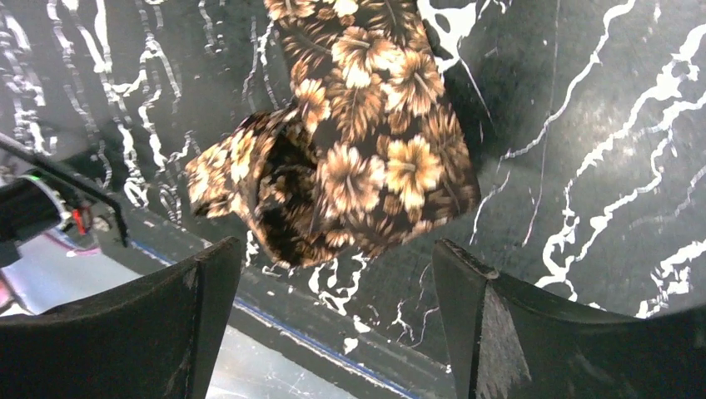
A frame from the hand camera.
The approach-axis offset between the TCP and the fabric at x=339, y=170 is 0.032 m.
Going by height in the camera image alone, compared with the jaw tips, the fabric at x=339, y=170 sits higher.
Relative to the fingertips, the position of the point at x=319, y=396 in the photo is lower.
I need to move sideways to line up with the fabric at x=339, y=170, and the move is 0.002 m right.
